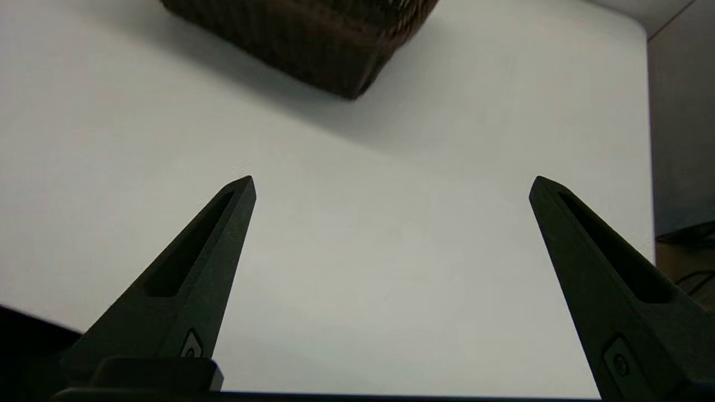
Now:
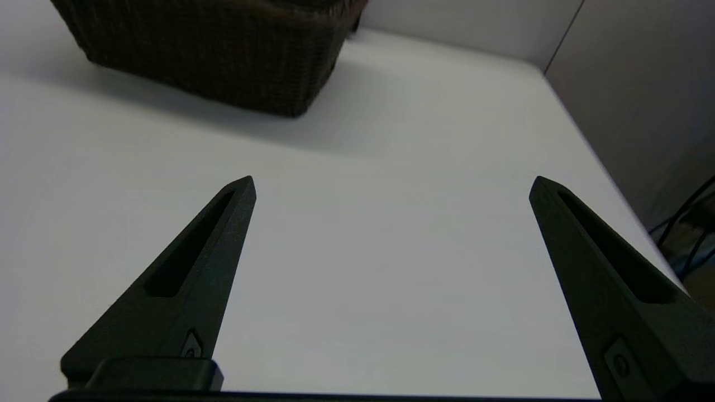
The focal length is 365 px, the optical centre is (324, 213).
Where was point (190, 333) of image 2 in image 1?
on the gripper
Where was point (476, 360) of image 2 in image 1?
[402, 374]
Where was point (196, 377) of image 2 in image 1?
on the gripper
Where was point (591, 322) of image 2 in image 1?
on the gripper
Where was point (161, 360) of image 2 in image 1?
on the gripper
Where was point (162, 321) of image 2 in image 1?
on the gripper
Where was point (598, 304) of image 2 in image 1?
on the gripper
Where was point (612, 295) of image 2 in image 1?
on the gripper
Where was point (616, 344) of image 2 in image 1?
on the gripper
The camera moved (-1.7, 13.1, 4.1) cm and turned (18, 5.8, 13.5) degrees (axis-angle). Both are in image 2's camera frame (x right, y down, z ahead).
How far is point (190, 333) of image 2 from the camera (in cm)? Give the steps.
In image 1: it moves with the camera, so can't triangulate
Estimated depth ≈ 7.8 cm
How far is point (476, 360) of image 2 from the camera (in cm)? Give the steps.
In image 1: (402, 374)
Lens distortion: small
With the camera's turn undone = (402, 374) rotated by (-18, -5.8, -13.5) degrees = (433, 506)
Parallax in y = 506 - 360 = 146 px
Pixels from centre = 506 - 213 = 293 px
Depth = (focal length * move down - pixels from centre * move ahead) / parallax = (365 * 13.1 - 293 * 4.1) / 146 = (4781.5 - 1201.3) / 146 = 3580.2 / 146 = 24.5 cm
